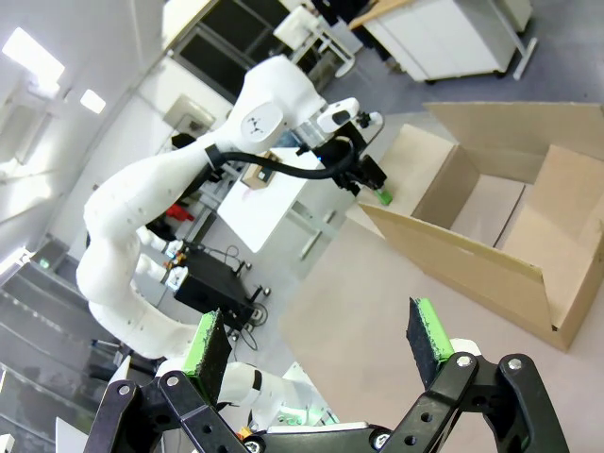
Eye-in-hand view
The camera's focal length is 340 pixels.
Along the camera's viewing axis, point 109,351 is 3.46 m out.
distance from point 109,351 to point 262,344 is roughly 2.26 m
Looking through the camera, point 475,384 is about 0.09 m away.
Depth-wise, of point 425,65 and point 89,106, the nearer is point 425,65.
Seen from the camera, point 297,181 lies at a depth of 1.58 m.
